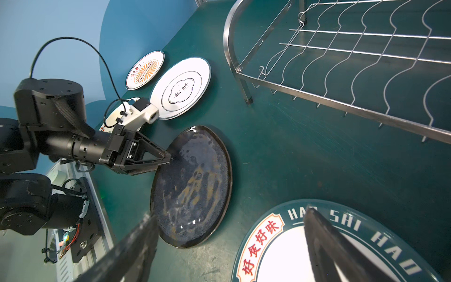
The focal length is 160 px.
Prompt: How much more must the gripper move forward for its fingers to be level with the black plate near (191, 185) (inches)?
Response: 6.2

Prompt: For the black plate, what's the left/right correction for the gripper (inches)? Use signs: + is left.
Response: +2.5

